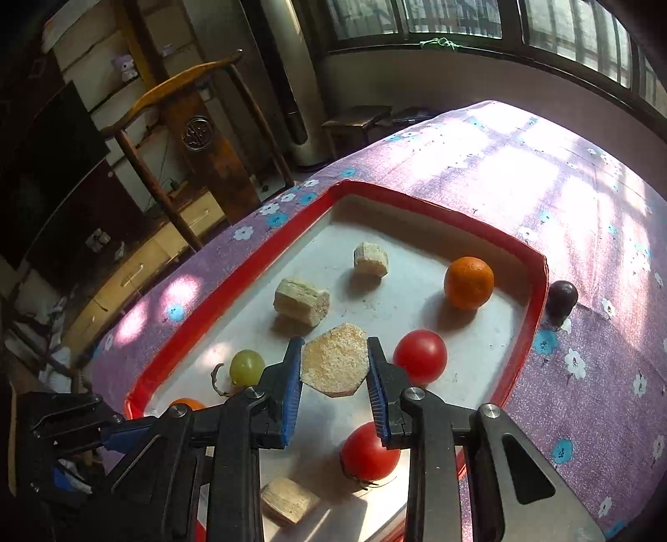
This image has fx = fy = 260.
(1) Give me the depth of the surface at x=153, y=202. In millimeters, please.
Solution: ~1524mm.
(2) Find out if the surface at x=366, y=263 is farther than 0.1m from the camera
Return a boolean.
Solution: True
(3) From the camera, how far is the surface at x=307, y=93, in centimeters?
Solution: ~142.1cm.
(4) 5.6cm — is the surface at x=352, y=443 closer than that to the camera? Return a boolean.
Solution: False
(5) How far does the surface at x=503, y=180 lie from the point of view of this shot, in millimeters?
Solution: ~238mm.
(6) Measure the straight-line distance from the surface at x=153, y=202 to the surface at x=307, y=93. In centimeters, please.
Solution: ~137.2cm.
